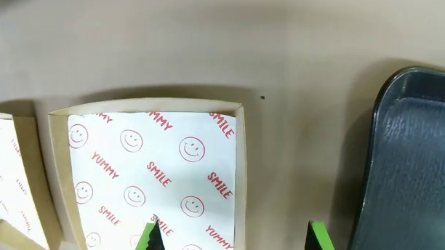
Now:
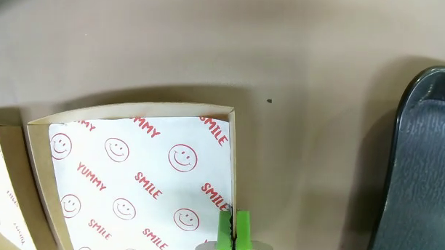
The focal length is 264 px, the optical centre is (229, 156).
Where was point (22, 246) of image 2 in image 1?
[28, 232]
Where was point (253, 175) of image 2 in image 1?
[247, 164]
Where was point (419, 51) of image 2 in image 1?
[399, 53]
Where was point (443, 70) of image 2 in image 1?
[418, 69]
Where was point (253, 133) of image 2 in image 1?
[248, 126]
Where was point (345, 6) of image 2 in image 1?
[330, 15]
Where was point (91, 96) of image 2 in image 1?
[104, 91]
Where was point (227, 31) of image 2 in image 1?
[226, 36]
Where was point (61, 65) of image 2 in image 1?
[76, 62]
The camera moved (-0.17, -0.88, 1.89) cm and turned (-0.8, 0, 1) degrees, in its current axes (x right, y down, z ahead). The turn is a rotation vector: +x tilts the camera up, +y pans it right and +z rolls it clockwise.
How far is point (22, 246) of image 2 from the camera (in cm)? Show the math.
Match in image 1: (28, 232)
Lens distortion: too large to triangulate
Depth by eye: about 20.8 cm
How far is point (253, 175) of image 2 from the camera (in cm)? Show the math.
Match in image 1: (247, 164)
Lens distortion: small
Without the rotation = (247, 164) rotated by (0.8, 0, -1) degrees = (247, 160)
Disparity in y = 160 - 175 = -15 px
Pixels from centre = 160 - 156 = 4 px
Depth = (focal length * move down - pixels from centre * move ahead) / disparity = (264 * (-0.88) - 4 * 1.89) / (-15) = (-232.32 - 7.56) / (-15) = -239.88 / (-15) = 16.0 cm
